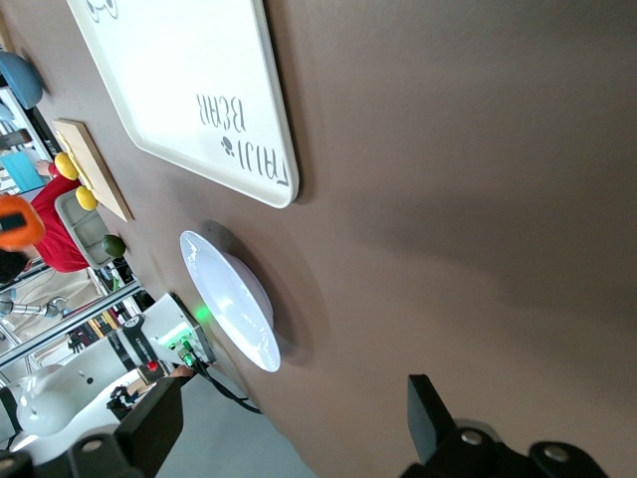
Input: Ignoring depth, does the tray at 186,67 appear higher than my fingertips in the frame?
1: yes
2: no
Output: 1
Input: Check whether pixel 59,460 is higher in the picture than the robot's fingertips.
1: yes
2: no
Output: 2
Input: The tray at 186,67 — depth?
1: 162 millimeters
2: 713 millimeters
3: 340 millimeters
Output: 3
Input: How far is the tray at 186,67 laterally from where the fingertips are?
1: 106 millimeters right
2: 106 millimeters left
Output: 2
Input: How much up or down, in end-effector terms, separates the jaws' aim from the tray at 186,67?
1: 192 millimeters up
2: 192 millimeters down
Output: 1
